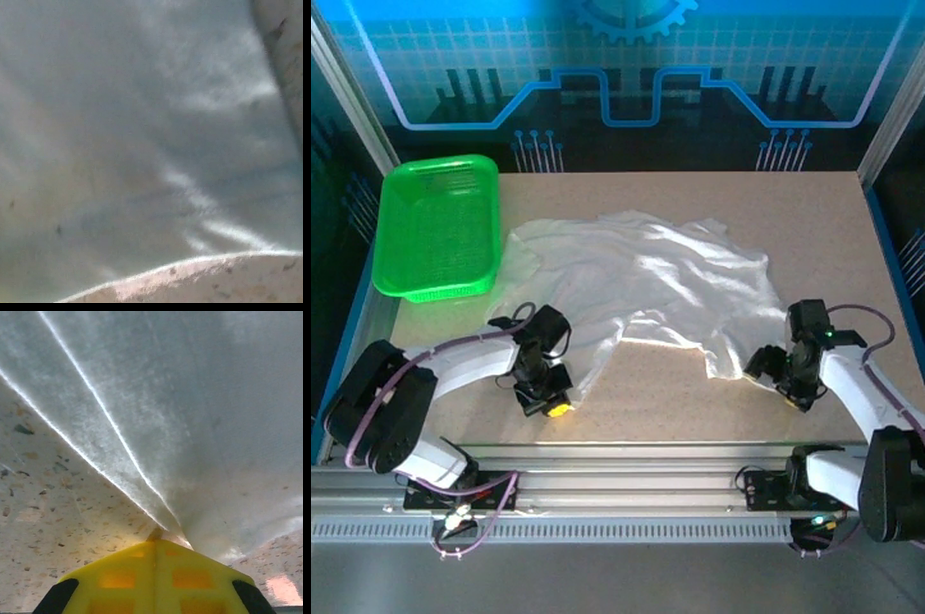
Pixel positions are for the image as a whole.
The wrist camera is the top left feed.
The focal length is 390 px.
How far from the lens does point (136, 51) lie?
94 millimetres

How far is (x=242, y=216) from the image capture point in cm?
9.9

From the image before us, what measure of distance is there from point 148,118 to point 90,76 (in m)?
0.018

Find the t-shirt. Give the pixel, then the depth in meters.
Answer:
[82, 114], 0.103 meters

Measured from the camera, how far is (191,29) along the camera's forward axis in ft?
0.290

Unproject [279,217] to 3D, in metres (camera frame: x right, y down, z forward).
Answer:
(0.032, 0.017, 0.096)

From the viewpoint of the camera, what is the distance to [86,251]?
0.118 m

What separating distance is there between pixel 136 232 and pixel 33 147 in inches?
1.46

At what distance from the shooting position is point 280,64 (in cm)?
8.6

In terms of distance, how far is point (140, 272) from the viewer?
0.378 feet

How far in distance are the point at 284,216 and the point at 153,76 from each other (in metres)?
0.047

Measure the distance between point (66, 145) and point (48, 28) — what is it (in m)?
0.030

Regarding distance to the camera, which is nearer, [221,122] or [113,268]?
[221,122]

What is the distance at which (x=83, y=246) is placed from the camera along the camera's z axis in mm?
118

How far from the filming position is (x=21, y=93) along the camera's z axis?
0.348ft

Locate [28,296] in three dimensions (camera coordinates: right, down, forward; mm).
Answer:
(-40, 47, 127)

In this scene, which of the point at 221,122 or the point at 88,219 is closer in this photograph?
the point at 221,122

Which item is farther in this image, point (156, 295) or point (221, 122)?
point (156, 295)
